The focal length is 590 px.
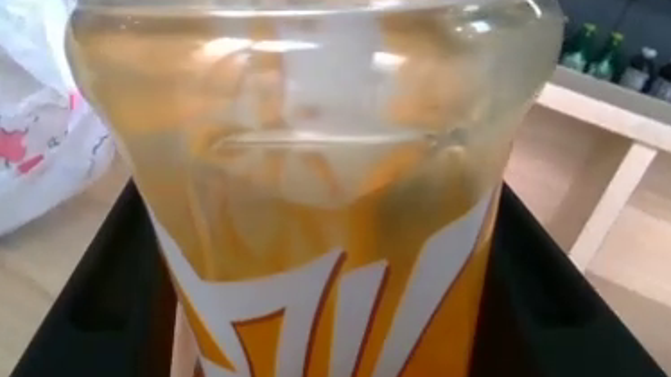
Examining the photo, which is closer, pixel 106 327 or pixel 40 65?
pixel 106 327

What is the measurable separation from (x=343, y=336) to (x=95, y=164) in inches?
14.83

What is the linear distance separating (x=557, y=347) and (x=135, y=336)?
0.055 meters

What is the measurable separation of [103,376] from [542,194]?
586 millimetres

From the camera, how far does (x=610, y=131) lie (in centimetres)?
52.2

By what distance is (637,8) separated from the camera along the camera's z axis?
1.795 meters

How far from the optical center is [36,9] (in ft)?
1.502

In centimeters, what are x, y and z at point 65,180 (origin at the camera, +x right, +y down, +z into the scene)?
(-18.8, -0.5, 38.6)

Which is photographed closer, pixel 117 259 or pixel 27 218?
pixel 117 259

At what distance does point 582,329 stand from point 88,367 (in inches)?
2.53

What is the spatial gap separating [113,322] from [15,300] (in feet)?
0.990

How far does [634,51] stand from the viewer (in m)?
1.836

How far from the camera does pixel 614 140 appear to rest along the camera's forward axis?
509 millimetres

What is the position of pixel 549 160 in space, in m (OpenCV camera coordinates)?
(0.205, -0.027, 0.594)

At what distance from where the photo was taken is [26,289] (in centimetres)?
34.3

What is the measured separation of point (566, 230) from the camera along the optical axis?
536mm

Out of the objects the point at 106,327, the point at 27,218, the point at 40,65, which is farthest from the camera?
the point at 40,65

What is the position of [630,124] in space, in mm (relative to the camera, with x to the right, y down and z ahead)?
(221, -49, 470)

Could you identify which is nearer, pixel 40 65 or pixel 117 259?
pixel 117 259

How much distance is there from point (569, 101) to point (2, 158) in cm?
45.8

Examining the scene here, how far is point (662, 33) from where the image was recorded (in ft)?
5.899

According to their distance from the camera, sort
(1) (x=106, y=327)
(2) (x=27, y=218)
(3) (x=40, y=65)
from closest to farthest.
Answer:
(1) (x=106, y=327)
(2) (x=27, y=218)
(3) (x=40, y=65)

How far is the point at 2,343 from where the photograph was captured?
0.303m
